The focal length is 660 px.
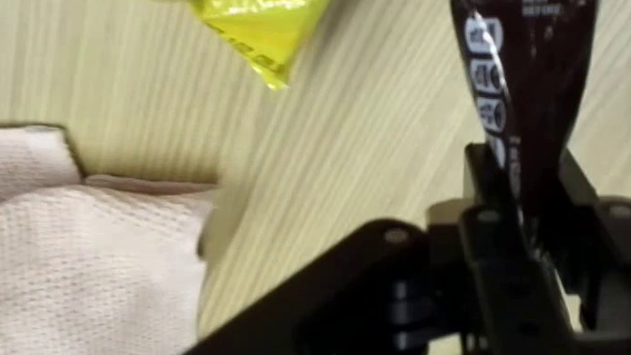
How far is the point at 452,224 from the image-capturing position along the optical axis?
0.134m

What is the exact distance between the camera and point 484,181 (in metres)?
0.145

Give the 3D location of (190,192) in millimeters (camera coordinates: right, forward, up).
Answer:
(-66, 365, -8)

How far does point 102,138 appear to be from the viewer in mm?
357

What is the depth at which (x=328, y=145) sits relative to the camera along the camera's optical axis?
33.9 cm

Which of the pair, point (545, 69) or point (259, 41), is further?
point (259, 41)

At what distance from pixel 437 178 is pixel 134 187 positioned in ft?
0.535

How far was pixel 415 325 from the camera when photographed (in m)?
0.125

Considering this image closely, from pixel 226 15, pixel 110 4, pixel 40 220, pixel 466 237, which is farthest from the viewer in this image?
pixel 40 220

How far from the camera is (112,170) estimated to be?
14.55 inches

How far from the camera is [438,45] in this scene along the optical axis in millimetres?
296

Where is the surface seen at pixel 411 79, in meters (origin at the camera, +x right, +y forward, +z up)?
(0.046, 0.308, 0.047)

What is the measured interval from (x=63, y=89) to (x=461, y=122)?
0.197 meters

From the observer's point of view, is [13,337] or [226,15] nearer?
[226,15]

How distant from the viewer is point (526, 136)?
12.7cm

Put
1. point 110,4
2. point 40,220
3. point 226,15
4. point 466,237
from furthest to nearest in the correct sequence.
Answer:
point 40,220 → point 110,4 → point 226,15 → point 466,237

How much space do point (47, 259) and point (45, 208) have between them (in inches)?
1.27

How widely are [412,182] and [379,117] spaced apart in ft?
0.144

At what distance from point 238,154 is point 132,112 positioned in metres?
0.056

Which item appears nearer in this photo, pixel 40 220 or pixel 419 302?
pixel 419 302

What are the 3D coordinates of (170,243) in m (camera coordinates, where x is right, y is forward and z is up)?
(-0.076, 0.368, -0.034)

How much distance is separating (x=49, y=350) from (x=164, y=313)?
0.063m

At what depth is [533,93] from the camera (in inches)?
4.88
